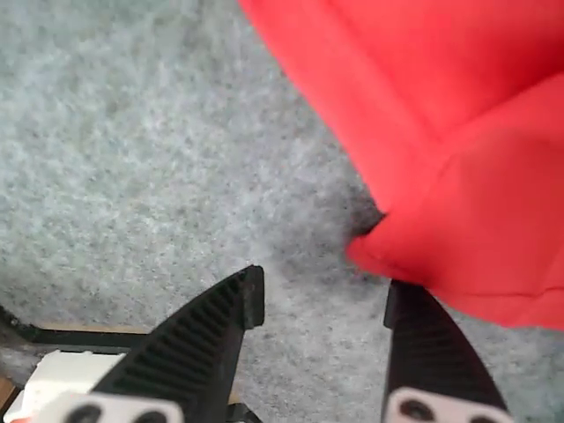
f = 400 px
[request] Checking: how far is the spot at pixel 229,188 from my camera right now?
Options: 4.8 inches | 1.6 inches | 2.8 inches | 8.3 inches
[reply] 4.8 inches
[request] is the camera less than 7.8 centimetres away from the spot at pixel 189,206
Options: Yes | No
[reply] No
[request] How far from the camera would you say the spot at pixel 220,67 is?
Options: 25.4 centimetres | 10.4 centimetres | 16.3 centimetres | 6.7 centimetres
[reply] 10.4 centimetres
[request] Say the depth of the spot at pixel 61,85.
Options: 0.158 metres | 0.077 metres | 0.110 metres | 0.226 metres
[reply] 0.110 metres
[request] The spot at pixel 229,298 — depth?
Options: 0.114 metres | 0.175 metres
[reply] 0.114 metres
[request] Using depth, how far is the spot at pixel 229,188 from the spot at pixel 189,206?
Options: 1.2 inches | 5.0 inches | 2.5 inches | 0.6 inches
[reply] 0.6 inches
